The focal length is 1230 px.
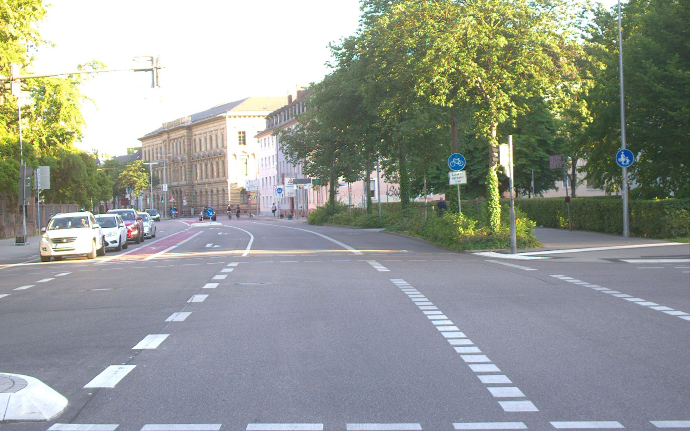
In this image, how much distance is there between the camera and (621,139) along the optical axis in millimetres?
46217

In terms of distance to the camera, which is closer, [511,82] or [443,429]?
[443,429]

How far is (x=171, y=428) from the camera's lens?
27.6ft

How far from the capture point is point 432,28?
39.0m

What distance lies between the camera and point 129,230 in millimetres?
48849

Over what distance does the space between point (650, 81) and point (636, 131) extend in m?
6.14

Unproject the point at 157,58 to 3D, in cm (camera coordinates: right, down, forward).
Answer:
(-527, -431, 3497)

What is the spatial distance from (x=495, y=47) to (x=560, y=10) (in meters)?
2.75

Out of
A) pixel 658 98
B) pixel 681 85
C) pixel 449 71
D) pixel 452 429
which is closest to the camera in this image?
pixel 452 429

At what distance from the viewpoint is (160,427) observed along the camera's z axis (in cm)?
848

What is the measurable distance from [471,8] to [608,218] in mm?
12033

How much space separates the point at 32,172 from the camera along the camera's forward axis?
7462 cm

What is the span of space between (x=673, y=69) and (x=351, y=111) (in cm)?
2254

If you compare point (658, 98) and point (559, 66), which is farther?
point (658, 98)

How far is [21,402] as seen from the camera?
882 cm

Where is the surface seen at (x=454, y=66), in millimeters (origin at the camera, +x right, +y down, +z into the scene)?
(3216, -4120, 35283)

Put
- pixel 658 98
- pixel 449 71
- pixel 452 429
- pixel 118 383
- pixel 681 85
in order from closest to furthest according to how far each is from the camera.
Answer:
pixel 452 429, pixel 118 383, pixel 449 71, pixel 681 85, pixel 658 98

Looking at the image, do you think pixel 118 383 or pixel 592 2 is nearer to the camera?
pixel 118 383

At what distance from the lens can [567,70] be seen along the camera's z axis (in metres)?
38.1

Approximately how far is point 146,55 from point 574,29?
12346 millimetres

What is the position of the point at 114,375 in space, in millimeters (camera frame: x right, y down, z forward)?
(-2053, 1469, 11092)

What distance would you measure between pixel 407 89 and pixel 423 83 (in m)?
5.06

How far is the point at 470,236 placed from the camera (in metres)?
39.3
